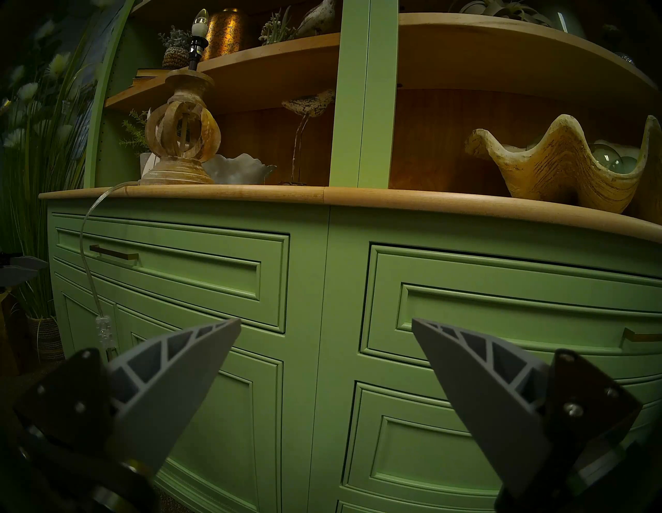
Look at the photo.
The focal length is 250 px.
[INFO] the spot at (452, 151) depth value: 62.3 centimetres
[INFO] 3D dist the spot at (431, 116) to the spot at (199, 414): 87.4 centimetres
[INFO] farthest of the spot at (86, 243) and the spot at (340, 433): the spot at (86, 243)
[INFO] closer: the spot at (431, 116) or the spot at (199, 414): the spot at (199, 414)
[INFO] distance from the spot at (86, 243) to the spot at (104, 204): 14.0 centimetres
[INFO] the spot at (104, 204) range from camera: 44.9 centimetres
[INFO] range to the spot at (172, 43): 65.8 centimetres
